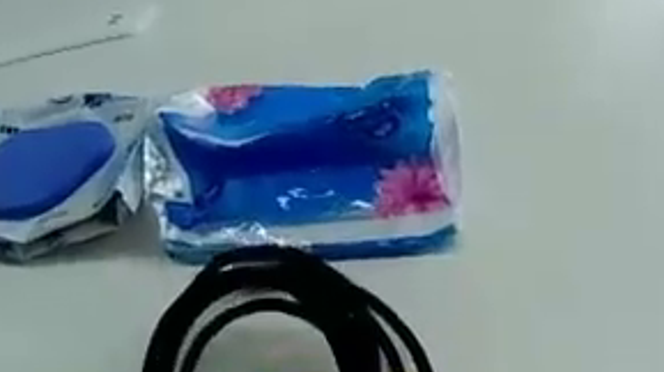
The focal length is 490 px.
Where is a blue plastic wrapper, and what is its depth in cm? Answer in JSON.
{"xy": [341, 173], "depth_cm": 21.9}
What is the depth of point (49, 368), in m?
0.171
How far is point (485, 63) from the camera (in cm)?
28.4
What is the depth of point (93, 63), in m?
0.365
